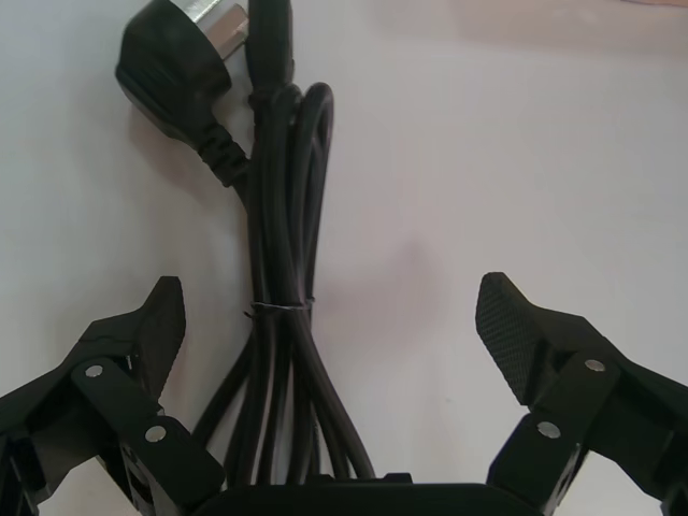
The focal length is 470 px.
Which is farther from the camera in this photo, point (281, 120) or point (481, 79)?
point (481, 79)

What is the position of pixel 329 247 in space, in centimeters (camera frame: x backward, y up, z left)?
(-17.6, 0.4, 0.6)

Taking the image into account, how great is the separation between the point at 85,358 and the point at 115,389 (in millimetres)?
17

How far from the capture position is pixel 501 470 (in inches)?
2.92

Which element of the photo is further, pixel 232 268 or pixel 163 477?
pixel 232 268

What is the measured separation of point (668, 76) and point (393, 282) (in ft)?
0.651

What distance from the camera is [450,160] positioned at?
0.200 metres

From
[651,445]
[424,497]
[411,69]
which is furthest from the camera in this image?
[411,69]

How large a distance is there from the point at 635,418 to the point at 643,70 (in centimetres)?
22.1

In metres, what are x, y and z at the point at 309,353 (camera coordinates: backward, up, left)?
(-0.142, -0.029, 0.011)

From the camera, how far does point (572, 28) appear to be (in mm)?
234

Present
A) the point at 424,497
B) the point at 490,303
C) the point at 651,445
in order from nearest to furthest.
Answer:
the point at 424,497, the point at 651,445, the point at 490,303

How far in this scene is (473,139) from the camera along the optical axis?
0.676ft

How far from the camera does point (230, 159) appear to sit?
5.97 inches

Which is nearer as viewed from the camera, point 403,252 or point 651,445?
point 651,445

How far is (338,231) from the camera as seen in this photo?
0.178 meters

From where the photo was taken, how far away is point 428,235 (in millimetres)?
194

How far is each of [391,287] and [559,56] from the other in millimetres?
142

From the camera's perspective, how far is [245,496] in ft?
0.216

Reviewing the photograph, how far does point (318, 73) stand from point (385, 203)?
0.183ft

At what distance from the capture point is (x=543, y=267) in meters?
0.217

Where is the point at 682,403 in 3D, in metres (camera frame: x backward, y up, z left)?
(-0.095, -0.028, -0.065)

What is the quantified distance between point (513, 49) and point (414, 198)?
89mm
